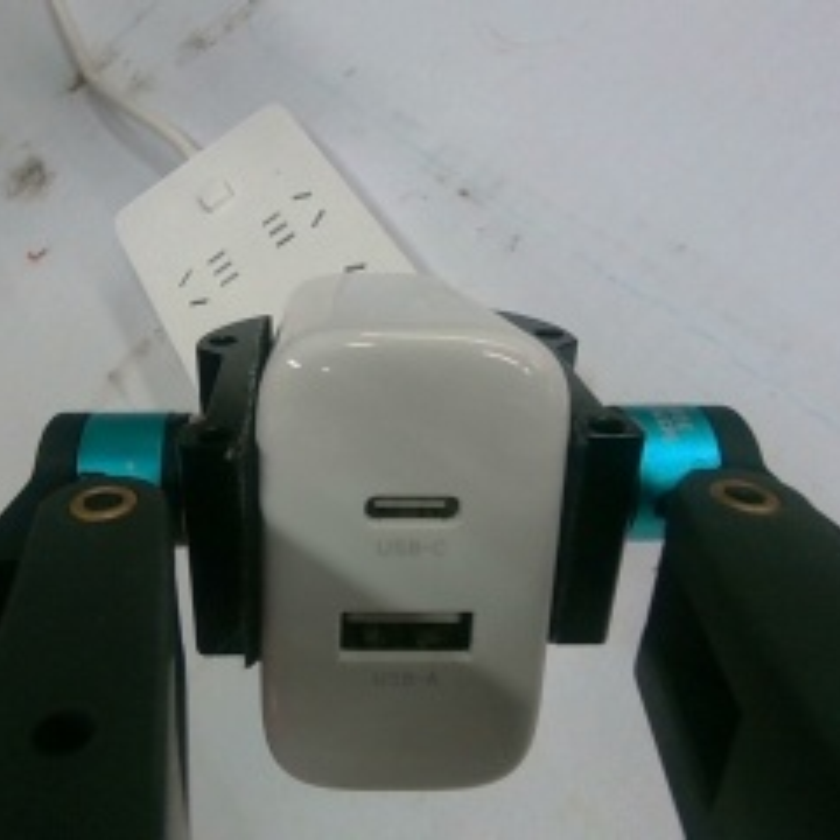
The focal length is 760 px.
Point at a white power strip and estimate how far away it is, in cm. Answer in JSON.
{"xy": [253, 222], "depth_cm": 28.9}
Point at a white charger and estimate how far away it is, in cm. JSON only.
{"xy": [414, 400], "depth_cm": 8.1}
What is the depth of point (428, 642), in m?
0.088
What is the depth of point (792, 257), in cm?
24.4
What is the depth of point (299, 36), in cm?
36.7
